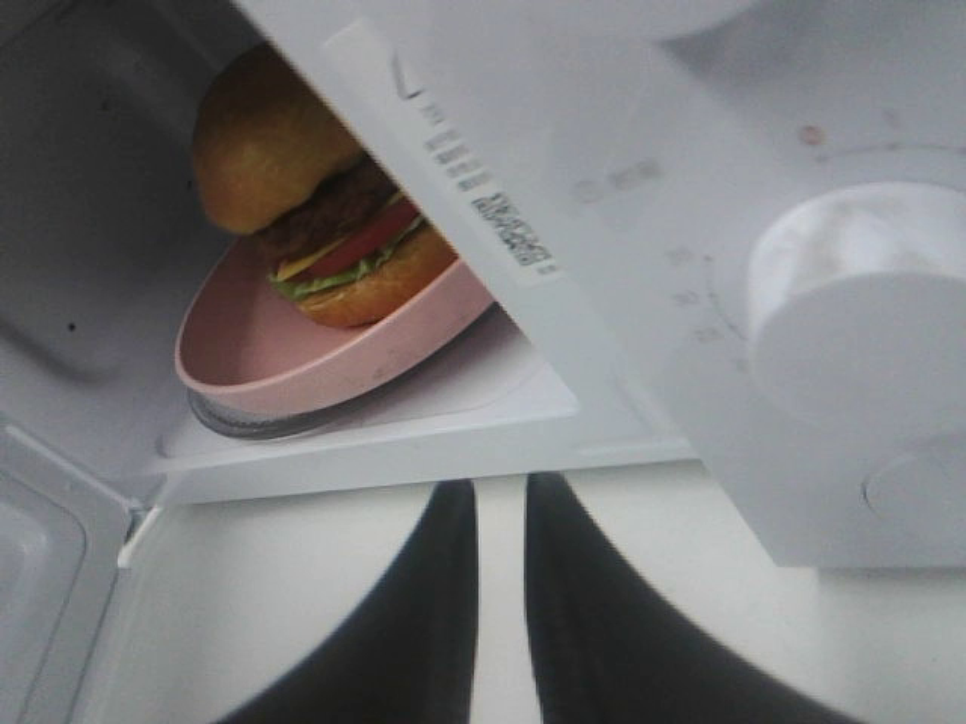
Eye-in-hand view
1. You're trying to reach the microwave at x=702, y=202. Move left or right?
right
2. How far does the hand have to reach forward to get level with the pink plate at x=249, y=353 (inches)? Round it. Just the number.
9
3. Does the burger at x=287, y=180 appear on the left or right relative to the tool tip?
left
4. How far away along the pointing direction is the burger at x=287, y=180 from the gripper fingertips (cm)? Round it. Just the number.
18
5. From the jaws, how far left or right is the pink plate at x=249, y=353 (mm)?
left: 106
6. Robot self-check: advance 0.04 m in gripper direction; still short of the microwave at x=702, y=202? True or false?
False
